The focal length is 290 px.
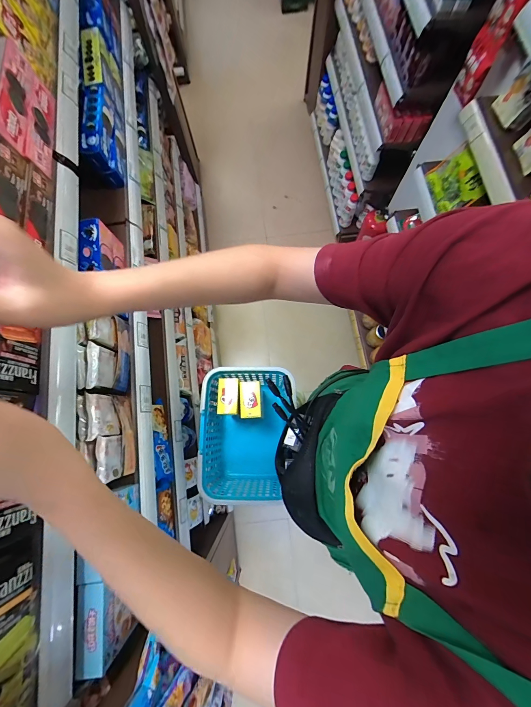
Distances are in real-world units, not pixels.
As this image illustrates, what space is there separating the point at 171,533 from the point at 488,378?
31.82 inches

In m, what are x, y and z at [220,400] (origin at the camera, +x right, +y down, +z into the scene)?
(-0.131, 0.137, 0.843)

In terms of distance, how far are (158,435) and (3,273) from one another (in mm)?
679

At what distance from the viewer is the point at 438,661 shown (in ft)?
0.613

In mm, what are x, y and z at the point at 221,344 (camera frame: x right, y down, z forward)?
(-267, -52, 1737)

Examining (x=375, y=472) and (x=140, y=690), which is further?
(x=140, y=690)

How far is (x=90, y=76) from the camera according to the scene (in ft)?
2.400

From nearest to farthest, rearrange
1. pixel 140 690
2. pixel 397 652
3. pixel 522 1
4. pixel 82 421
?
pixel 397 652, pixel 140 690, pixel 82 421, pixel 522 1

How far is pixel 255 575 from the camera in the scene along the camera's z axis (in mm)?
1283

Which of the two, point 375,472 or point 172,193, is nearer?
point 375,472

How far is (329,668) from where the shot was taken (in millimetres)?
210

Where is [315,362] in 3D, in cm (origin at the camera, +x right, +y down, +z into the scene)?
(27.6, 5.0, 159.0)

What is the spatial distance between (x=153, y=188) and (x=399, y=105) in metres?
0.938

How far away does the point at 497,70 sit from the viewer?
2.336ft

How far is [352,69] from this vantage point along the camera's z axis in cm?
135.2

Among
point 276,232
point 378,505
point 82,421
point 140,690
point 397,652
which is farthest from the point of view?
point 276,232

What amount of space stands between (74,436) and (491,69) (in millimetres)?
1240

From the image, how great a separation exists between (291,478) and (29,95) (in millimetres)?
830

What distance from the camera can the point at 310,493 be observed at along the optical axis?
0.480 meters

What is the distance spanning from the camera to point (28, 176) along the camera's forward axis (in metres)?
0.496

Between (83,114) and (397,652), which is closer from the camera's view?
(397,652)

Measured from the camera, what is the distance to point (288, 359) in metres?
1.630

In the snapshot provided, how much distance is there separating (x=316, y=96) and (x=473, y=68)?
1.248 meters
